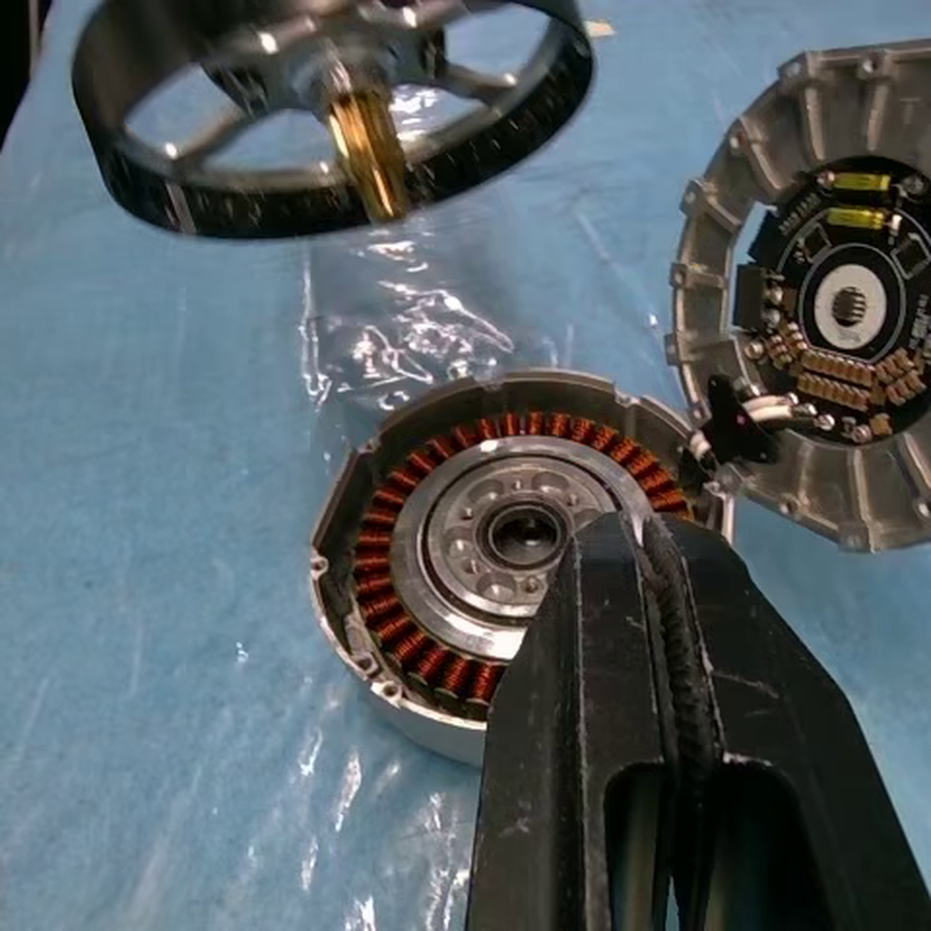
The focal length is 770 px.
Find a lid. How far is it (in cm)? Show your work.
Pixel: (922, 289)
Opposite edges: (866, 47), (914, 541)
Apparent span = √((914 - 866)² + (541 - 47)²) = 496 px
Real span ≈ 8.5 cm
Depth = focal length × real span / apparent span = 770 × 8.5 / 496 = 13.2 cm
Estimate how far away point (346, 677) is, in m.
0.181
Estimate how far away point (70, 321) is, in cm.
26.2
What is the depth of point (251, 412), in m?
0.233
